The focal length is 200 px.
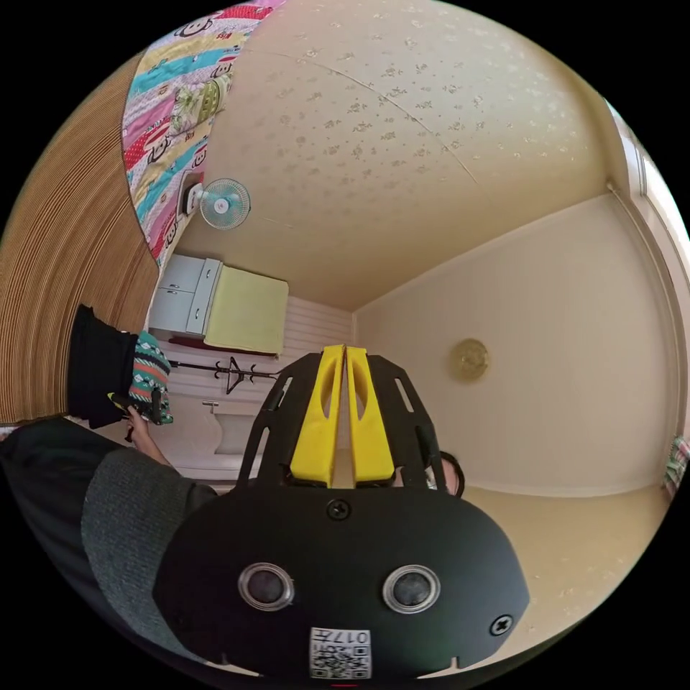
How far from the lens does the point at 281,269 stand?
2.280 m

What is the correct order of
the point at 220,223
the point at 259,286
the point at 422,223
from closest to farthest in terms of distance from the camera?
the point at 220,223 < the point at 422,223 < the point at 259,286

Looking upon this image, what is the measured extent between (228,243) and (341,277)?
56.69 inches

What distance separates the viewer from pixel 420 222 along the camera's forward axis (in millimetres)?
1610

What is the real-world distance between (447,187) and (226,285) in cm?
245.6

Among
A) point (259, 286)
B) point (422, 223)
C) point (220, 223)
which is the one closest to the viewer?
point (220, 223)

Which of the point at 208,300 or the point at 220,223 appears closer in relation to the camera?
the point at 220,223

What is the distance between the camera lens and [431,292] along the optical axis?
2.332 metres

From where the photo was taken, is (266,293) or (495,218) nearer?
(495,218)

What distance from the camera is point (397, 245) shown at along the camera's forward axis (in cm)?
194.3

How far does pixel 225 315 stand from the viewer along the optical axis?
2017 mm

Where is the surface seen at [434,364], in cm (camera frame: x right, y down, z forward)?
(99.8, 13.1, 223.3)

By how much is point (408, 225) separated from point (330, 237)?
772 mm

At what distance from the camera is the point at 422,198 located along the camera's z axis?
1.339 metres

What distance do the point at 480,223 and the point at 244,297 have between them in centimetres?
271.1

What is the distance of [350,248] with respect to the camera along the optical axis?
199.5cm

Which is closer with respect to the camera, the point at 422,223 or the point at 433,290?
the point at 422,223

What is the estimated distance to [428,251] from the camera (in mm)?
2006

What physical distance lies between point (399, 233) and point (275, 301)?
165.8 centimetres

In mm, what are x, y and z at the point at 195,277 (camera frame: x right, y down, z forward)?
(-1711, -837, 1777)

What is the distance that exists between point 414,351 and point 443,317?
56.4cm

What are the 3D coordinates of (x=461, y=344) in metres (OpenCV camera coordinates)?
(1.210, -0.088, 1.971)

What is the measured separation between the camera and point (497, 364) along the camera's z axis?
1.647 meters
